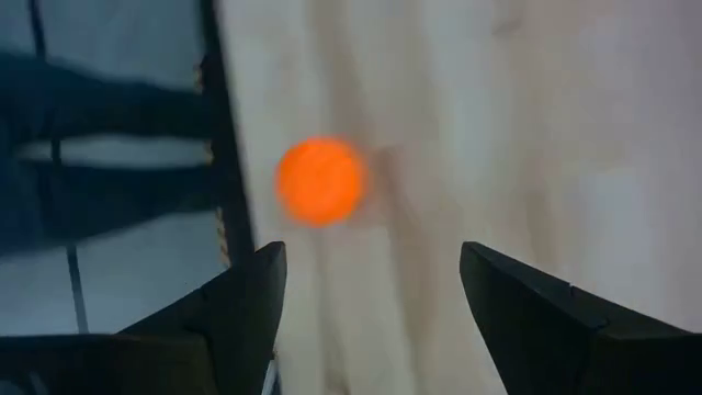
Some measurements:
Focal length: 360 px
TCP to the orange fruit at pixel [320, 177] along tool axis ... 89 millimeters
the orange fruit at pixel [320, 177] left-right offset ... left by 26 millimeters
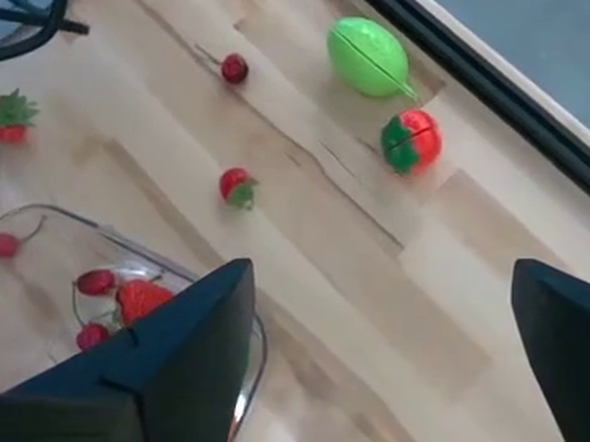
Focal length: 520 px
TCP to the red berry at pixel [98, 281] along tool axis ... 219 millimeters
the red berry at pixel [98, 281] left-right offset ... left by 185 millimeters
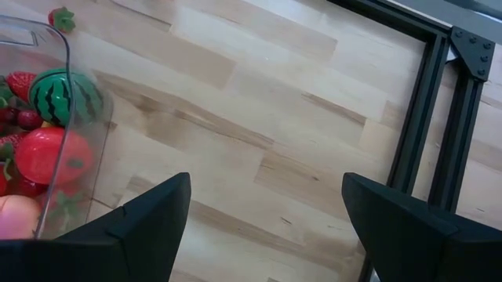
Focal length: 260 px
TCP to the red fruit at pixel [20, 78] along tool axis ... 182 millimeters
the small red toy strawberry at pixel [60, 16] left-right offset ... left by 236 millimeters
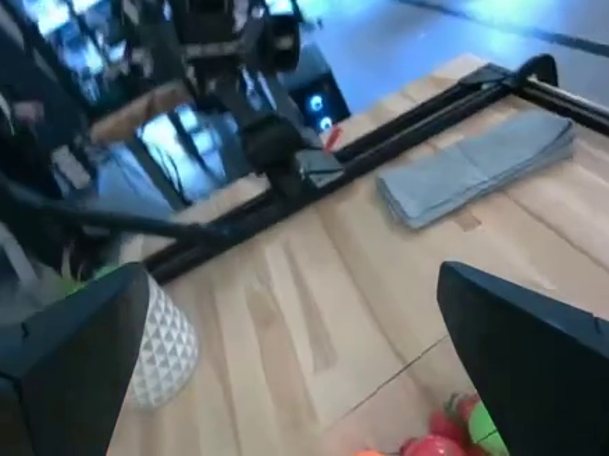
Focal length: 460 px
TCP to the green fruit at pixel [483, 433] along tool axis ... 150 millimeters
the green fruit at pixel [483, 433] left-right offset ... right by 148 millimeters
